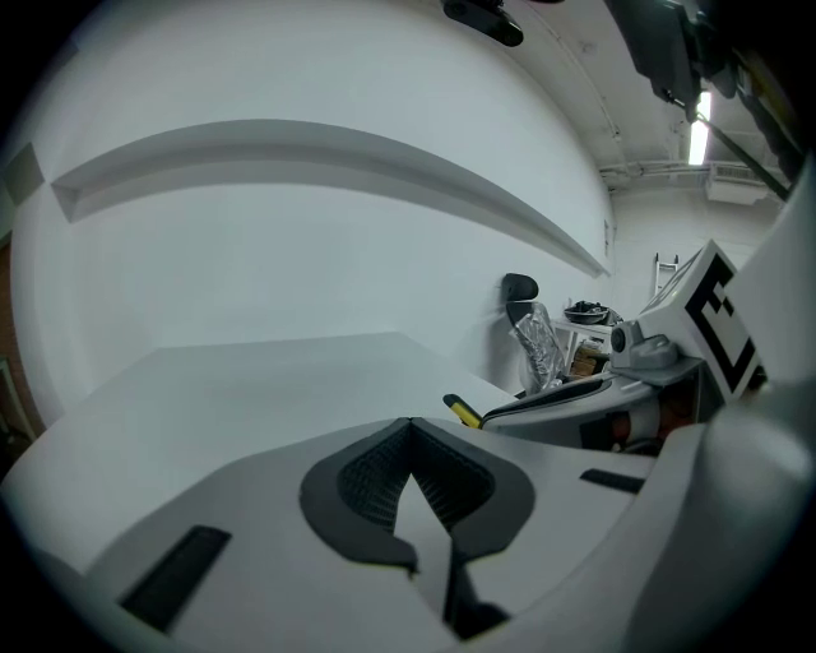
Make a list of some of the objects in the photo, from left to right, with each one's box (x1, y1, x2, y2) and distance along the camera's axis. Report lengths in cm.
yellow and black tool: [442, 394, 482, 429], 13.2 cm
black office chair: [502, 273, 565, 395], 100.6 cm

